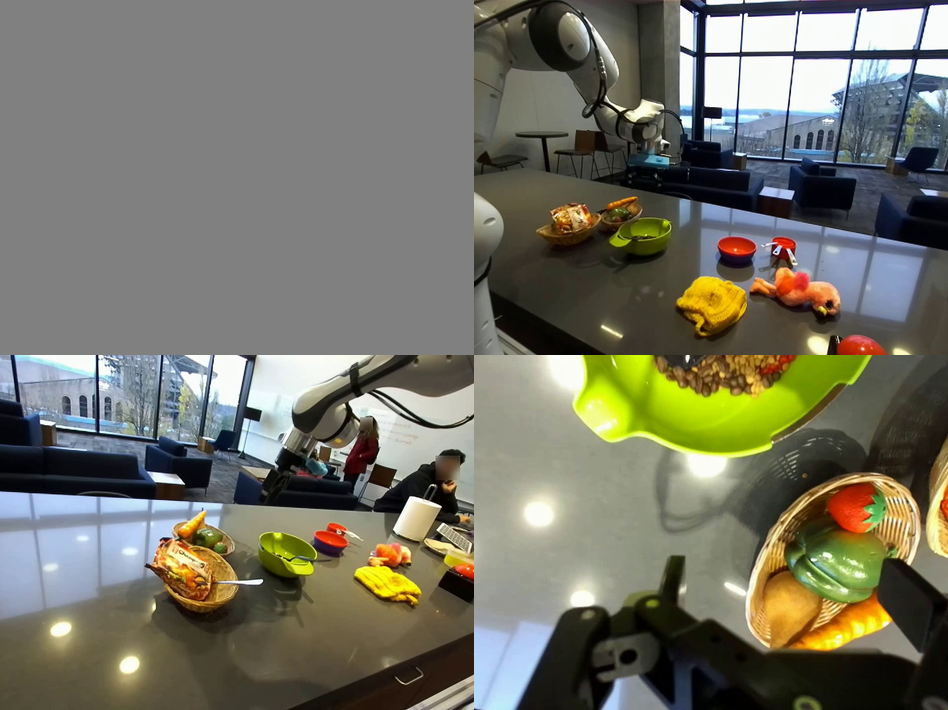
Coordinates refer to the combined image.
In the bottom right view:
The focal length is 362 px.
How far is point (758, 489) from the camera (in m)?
0.366
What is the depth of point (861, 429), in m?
0.348
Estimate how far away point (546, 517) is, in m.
0.352
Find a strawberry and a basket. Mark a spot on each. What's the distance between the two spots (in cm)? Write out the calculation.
Strawberry: at (853, 507), depth ≈ 32.1 cm
Basket: at (758, 572), depth ≈ 35.5 cm
Gap in the image plane ≈ 10.1 cm
Depth gap = 35.5 − 32.1 = 3.4 cm
Distance = √(gap in the image plane² + depth gap²) = √(10.1² + 3.4²) = 10.7 cm
